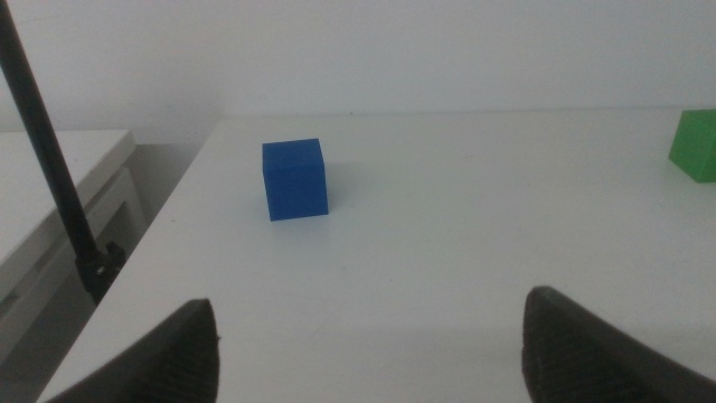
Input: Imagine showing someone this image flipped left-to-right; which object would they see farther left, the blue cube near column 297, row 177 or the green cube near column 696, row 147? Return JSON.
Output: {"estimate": "the green cube"}
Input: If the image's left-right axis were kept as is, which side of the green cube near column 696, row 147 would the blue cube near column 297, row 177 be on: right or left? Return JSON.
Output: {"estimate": "left"}
